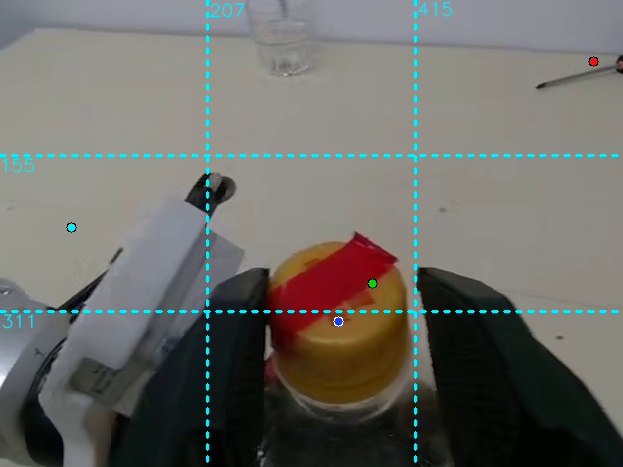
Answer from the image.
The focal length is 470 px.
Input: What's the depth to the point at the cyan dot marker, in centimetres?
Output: 40.0
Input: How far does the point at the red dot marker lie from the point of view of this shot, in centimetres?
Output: 54.0
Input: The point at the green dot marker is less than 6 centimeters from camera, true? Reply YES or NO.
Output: NO.
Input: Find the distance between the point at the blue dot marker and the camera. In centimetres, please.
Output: 8.9
